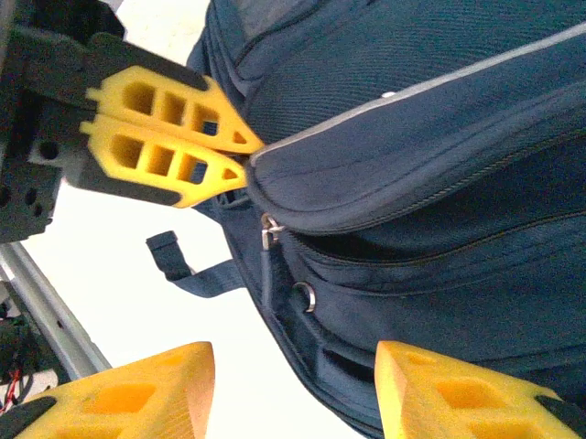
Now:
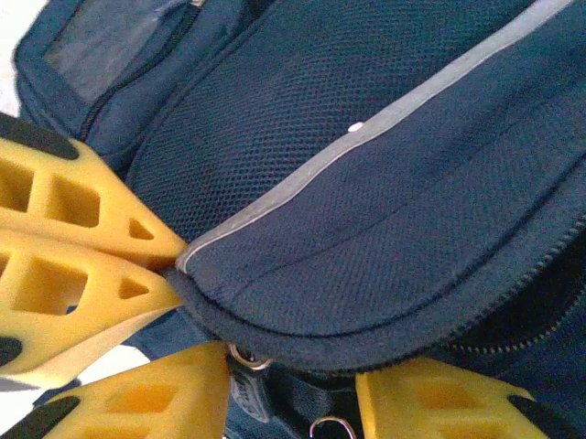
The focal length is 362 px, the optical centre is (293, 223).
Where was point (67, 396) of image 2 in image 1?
on the gripper
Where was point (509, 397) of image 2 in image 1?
on the gripper
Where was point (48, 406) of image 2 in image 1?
on the gripper
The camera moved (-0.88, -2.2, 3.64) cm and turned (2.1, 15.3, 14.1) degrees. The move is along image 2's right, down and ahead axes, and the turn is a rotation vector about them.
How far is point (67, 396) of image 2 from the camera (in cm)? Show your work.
Same point in image 1: it moves with the camera, so can't triangulate
Depth ≈ 6.4 cm
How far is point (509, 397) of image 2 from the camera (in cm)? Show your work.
Same point in image 1: it moves with the camera, so can't triangulate
Depth ≈ 6.3 cm
